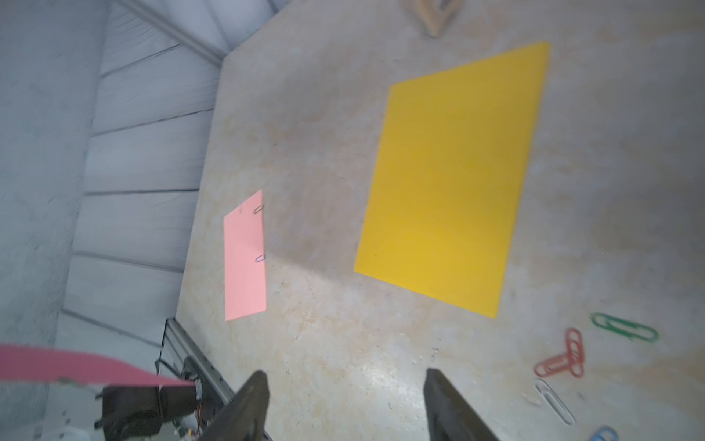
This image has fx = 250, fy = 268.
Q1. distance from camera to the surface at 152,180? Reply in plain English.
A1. It's roughly 62.4 centimeters from the lens.

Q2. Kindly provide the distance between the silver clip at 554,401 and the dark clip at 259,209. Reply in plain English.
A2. Around 43.8 centimeters, point to point.

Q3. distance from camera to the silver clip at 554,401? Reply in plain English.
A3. Maybe 16.8 centimeters.

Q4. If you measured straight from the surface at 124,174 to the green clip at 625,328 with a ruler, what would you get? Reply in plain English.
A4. It comes to 84.8 centimeters.

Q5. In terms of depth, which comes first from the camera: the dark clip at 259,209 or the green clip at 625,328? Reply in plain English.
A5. The green clip is nearer.

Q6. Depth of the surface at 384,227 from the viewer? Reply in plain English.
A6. Looks like 27.0 centimeters.

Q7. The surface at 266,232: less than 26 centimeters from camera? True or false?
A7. false

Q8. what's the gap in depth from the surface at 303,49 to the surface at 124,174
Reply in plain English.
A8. My estimate is 16.9 centimeters.

